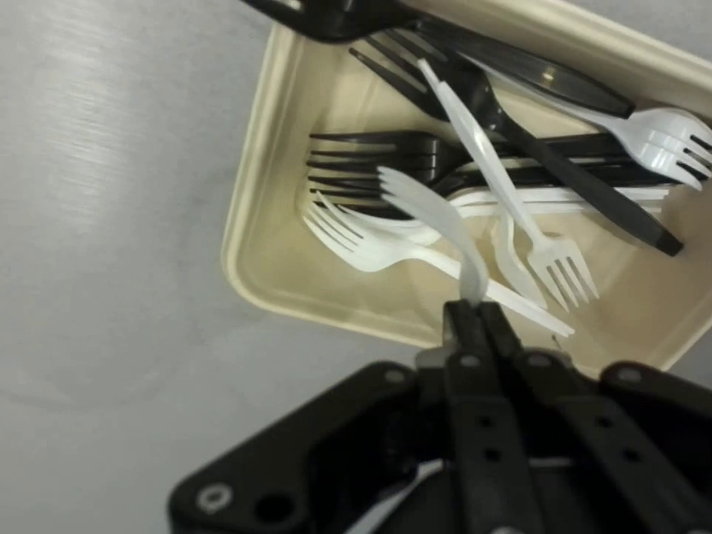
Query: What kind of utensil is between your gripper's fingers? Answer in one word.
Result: Fork
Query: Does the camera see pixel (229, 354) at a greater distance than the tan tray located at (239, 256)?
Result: yes
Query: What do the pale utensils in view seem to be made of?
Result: They seem to be made of white plastic.
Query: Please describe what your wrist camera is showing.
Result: A black gripper holds a white fork above a tan tray of black and white forks on a grey surface.
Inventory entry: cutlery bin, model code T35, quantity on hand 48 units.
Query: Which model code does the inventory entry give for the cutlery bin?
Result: The entry gives the model code T35.
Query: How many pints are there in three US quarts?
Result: There are six pints in three US quarts.
